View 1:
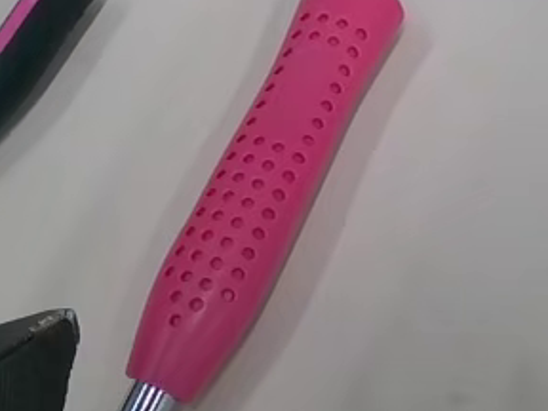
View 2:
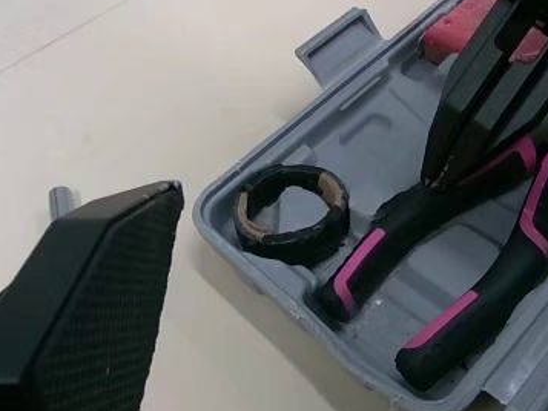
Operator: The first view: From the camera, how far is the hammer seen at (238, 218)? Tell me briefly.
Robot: 14.9 cm.
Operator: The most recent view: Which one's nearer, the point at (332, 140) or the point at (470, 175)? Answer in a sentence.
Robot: The point at (470, 175) is in front.
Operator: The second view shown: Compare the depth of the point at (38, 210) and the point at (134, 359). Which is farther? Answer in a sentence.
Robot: The point at (38, 210), it's more distant.
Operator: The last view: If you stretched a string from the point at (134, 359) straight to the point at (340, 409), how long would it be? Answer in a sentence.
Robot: I'd say 11.7 cm.
